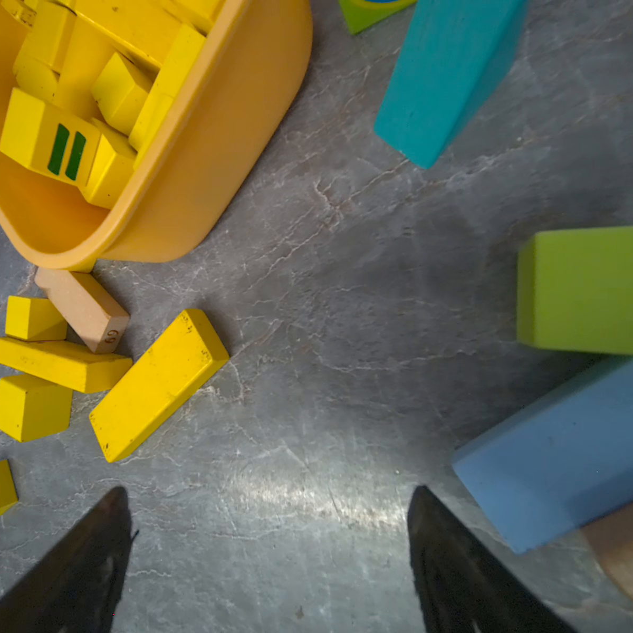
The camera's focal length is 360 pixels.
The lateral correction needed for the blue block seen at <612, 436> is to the right.
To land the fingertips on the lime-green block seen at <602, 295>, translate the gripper 3 inches right, 2 inches up and 1 inch forward.
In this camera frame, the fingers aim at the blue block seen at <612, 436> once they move up.
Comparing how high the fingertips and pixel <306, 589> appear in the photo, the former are higher.
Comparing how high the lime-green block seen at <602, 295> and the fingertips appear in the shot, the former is higher.
